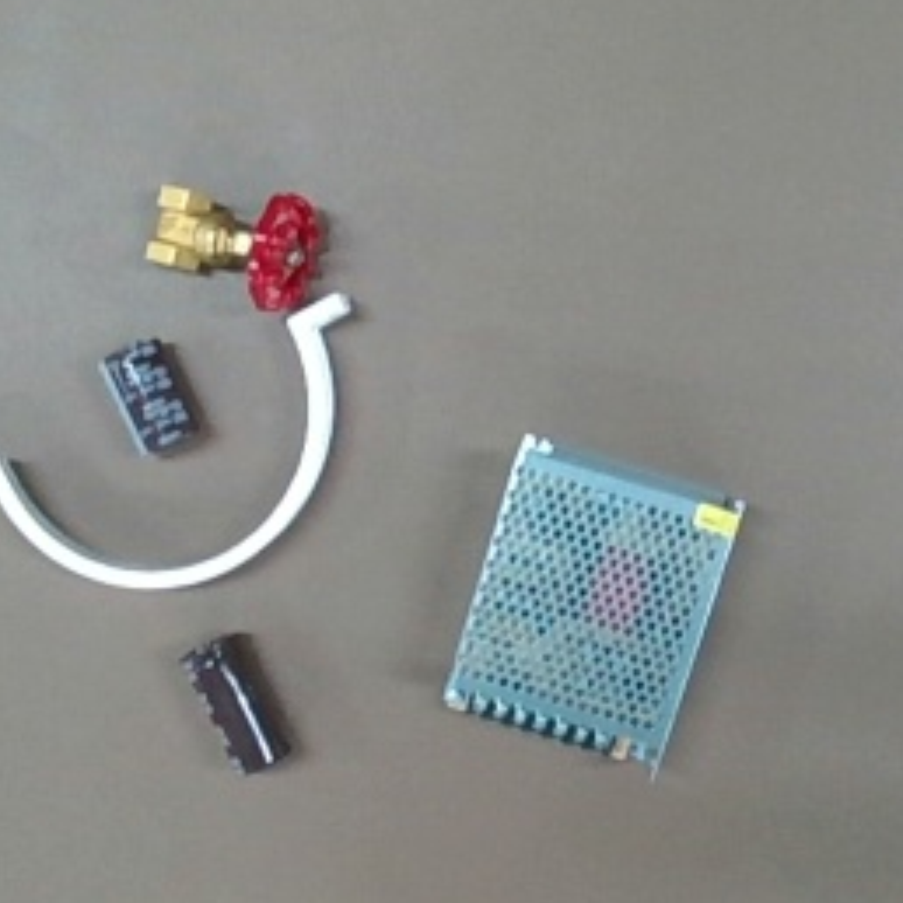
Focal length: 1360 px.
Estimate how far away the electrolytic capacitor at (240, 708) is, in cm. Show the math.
Real size ~ 6.2 cm
Edges: (210, 643), (268, 766)
Size in pixels = sqrt((268 - 210)**2 + (766 - 643)**2) = 136 px
Depth = focal length * real size / size in pixels = 1360 * 6.2 / 136 = 62.0 cm
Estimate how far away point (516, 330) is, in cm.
61.7
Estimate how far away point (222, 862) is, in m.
0.65
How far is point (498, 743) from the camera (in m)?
0.64
